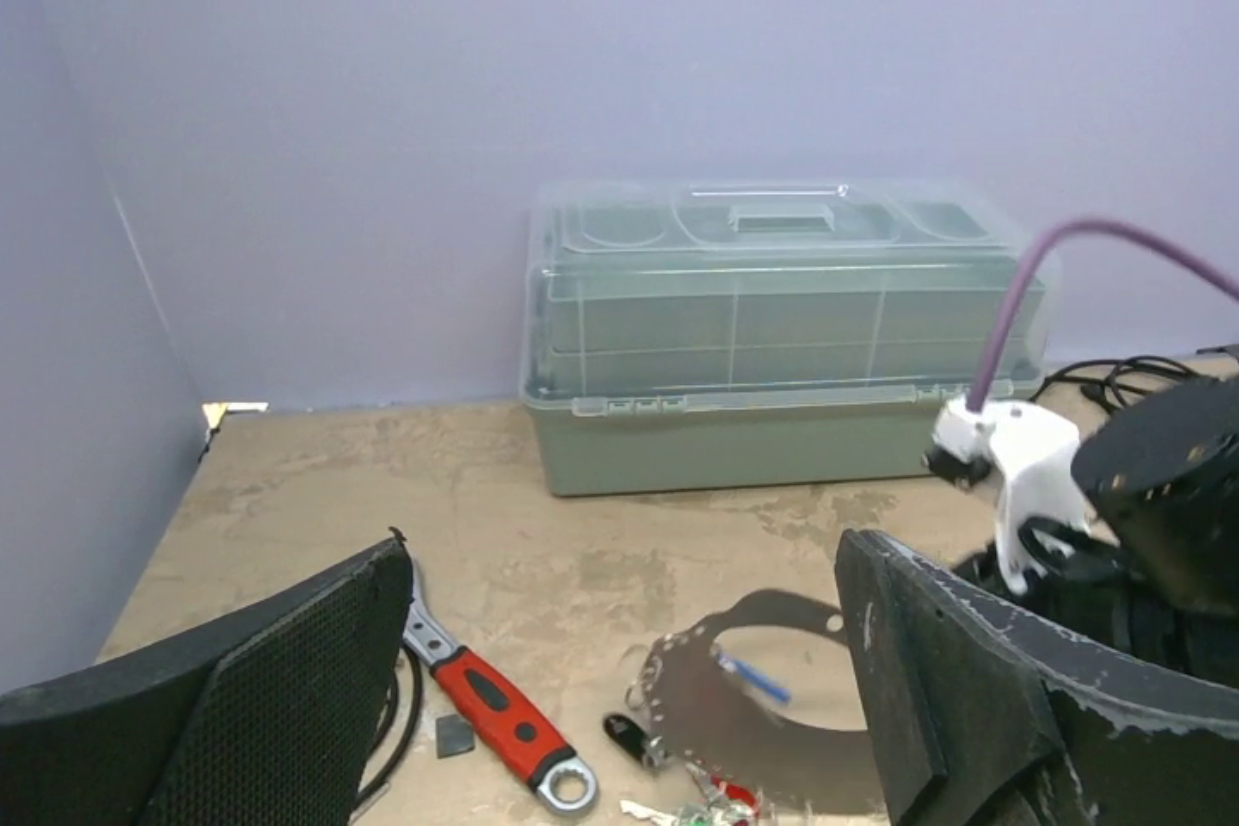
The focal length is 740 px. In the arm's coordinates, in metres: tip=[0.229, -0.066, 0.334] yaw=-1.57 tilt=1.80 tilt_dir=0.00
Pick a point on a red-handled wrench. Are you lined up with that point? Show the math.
Red-handled wrench: at (520, 735)
Going straight down, the gripper lands: below the picture
Gap right in the picture ≈ -0.076 m
Gap up in the picture ≈ 0.149 m
Picture right, in the arm's axes = (cos(yaw), sin(yaw)) = (cos(-1.57), sin(-1.57)) = (0.001, -1.000)
Picture up, in the arm's axes = (-sin(yaw), cos(yaw)) = (1.000, 0.001)
Move = gap right × picture right + gap up × picture up = -0.076 × (0.001, -1.000) + 0.149 × (1.000, 0.001) = (0.149, 0.076) m
New position = tip + move = (0.229, -0.066) + (0.149, 0.076) = (0.378, 0.010) m
Distance to move = √(0.149² + 0.076²) = 0.167 m
Lined up (within 0.02 m)? 0.167 ≥ 0.02, so no
